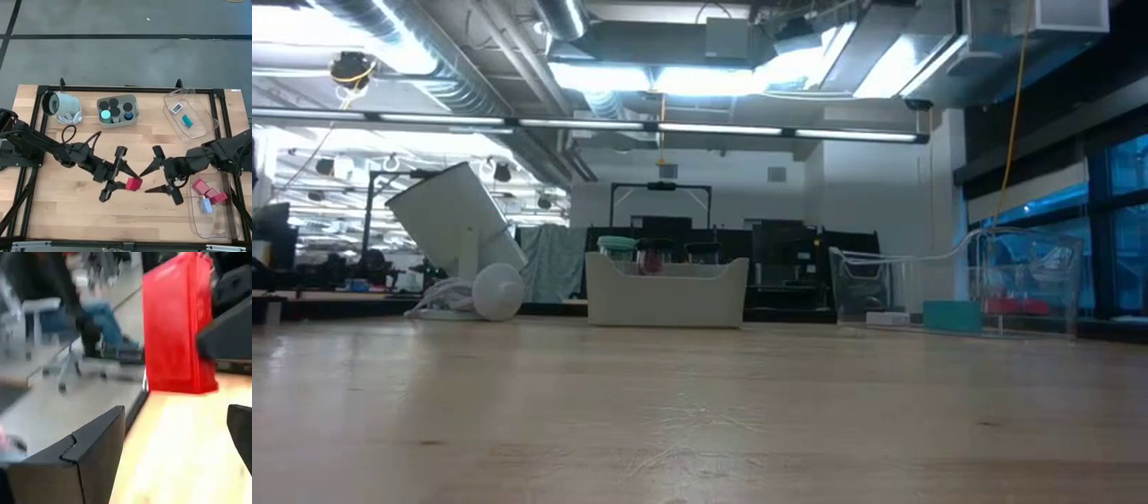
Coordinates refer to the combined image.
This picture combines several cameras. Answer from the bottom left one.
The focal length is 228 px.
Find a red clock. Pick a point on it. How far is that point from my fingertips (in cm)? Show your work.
Where the fingertips would meet: at (180, 416), depth: about 10.9 cm
Red clock: at (178, 325), depth: about 10.1 cm
Forward = object depth - fingertip depth = 10.1 - 10.9 = -0.8 cm
Right of the fingertips: about -0.1 cm
Down from the fingertips: about -4.1 cm
Straight-line distance = sqrt(forward^2 + right^2 + down^2) = sqrt((-0.8)^2 + (-0.1)^2 + (-4.1)^2) = 4.2 cm
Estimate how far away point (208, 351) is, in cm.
9.7
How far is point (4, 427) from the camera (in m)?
1.75
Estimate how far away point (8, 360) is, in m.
2.64
